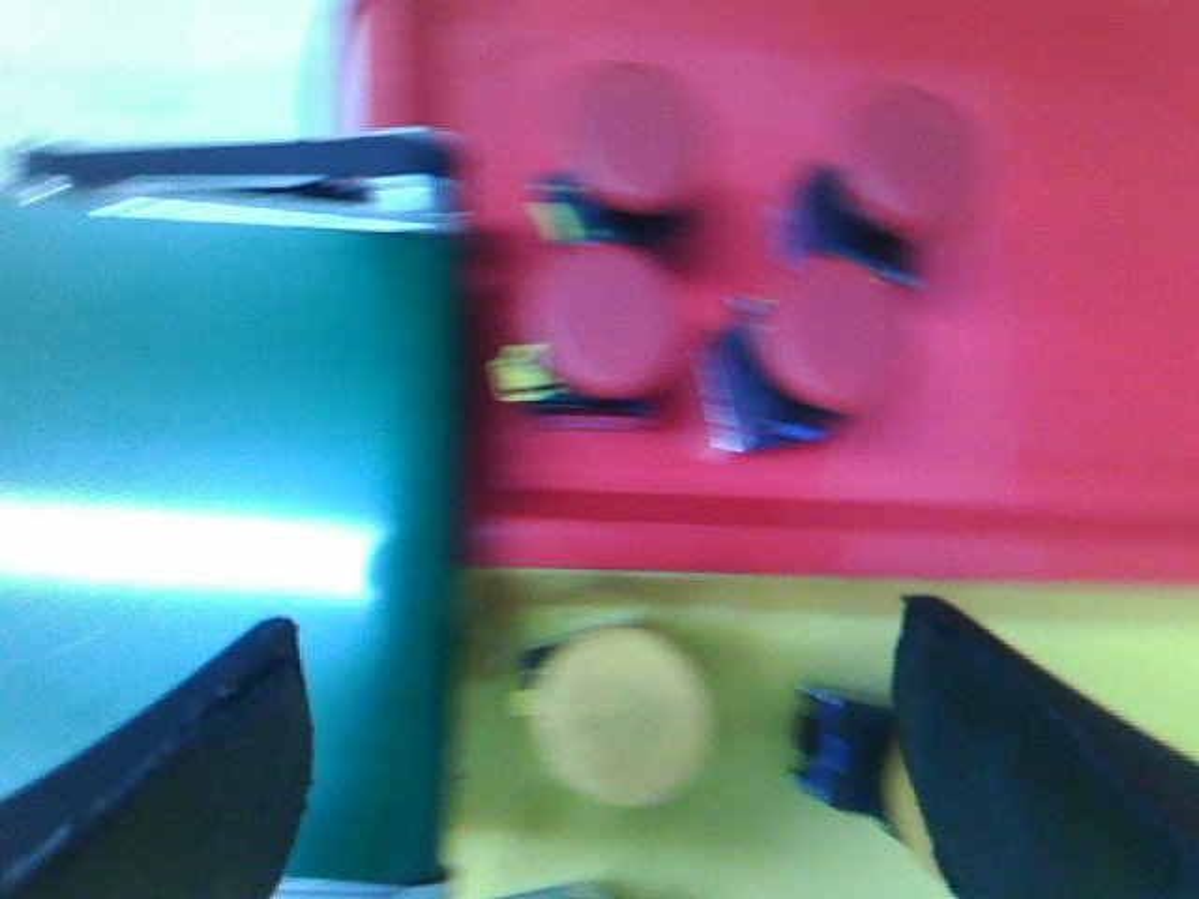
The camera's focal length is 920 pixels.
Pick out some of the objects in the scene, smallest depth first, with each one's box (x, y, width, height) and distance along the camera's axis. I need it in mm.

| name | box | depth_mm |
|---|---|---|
| beige round cap | [530, 626, 184, 181] | 205 |
| green box | [0, 199, 459, 685] | 211 |
| red round cap | [528, 243, 154, 156] | 218 |
| red round cap | [753, 258, 146, 156] | 223 |
| red round cap | [566, 64, 129, 148] | 228 |
| red round cap | [845, 84, 129, 146] | 236 |
| red tray | [363, 0, 836, 581] | 313 |

